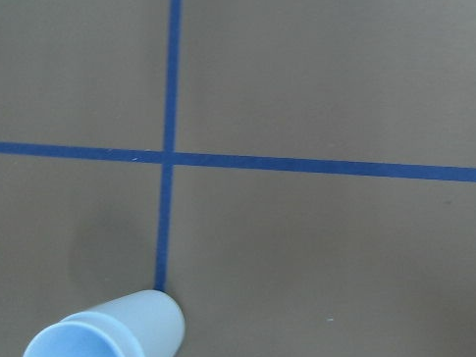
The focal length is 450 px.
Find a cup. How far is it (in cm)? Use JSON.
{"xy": [125, 339], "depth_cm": 27.6}
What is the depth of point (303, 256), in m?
0.345
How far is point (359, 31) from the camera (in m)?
0.340
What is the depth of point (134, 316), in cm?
30.3
